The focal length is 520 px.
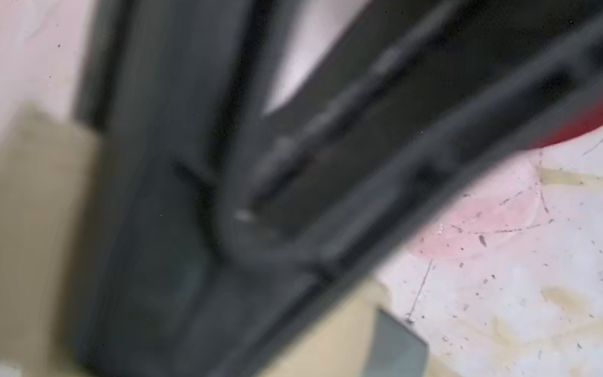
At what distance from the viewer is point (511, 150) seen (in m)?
0.053

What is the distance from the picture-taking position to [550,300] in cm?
33.7

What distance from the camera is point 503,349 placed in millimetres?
323

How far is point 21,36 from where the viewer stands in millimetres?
411

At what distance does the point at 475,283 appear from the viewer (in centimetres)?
33.9

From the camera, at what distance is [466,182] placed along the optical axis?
0.052 meters

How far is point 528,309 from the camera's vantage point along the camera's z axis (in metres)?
0.334
